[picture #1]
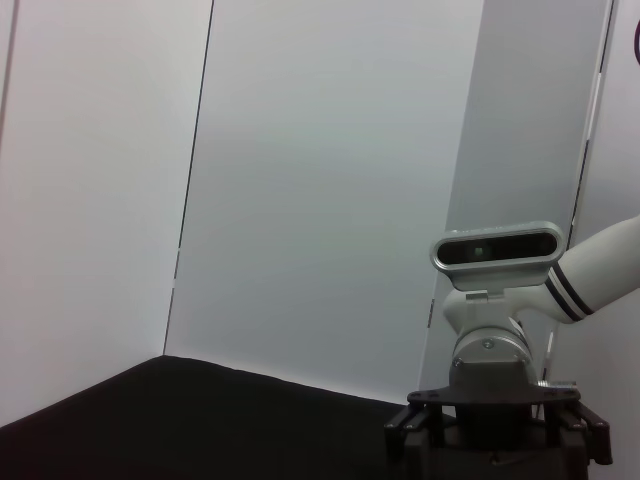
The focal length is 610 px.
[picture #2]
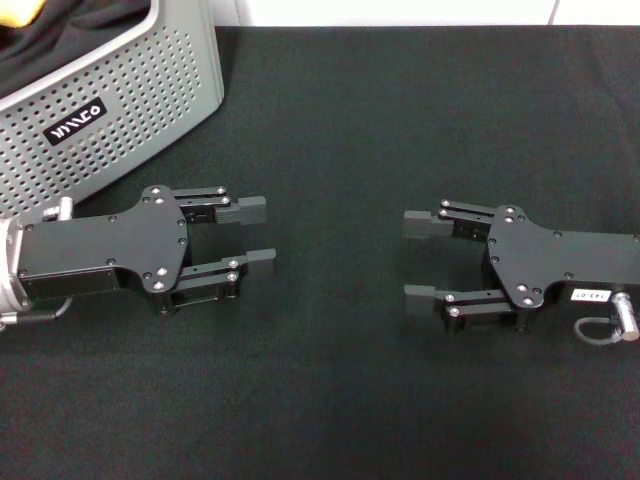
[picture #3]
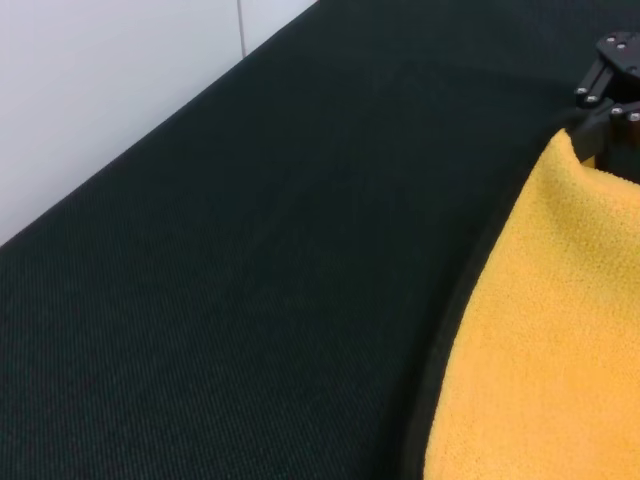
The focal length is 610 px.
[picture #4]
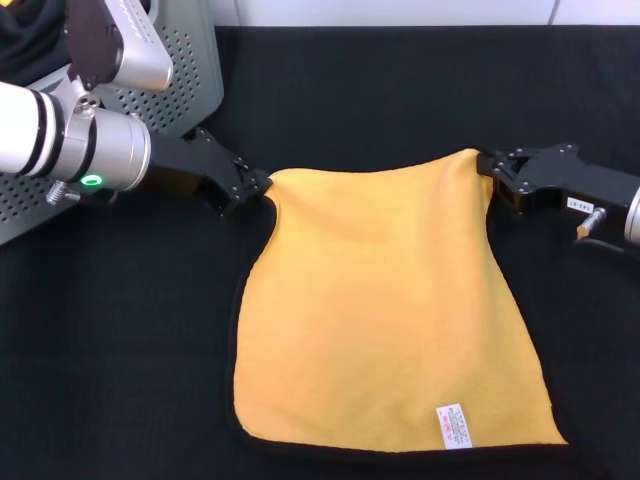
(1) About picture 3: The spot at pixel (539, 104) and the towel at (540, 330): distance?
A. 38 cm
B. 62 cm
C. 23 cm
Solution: C.
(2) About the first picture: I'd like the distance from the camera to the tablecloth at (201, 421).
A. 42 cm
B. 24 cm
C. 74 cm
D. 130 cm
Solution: C.
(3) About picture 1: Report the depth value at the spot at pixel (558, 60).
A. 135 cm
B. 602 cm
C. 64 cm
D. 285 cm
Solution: A.
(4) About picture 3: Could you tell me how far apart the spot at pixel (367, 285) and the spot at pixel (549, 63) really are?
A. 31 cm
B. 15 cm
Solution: A.
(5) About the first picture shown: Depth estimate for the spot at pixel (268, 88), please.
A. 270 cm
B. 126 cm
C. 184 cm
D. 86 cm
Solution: D.
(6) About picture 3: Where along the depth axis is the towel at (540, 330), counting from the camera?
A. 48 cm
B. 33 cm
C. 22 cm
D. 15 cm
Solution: B.
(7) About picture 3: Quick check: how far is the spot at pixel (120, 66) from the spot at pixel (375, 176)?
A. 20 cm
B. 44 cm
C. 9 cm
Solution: A.
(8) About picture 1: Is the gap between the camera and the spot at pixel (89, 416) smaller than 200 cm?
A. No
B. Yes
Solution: B.
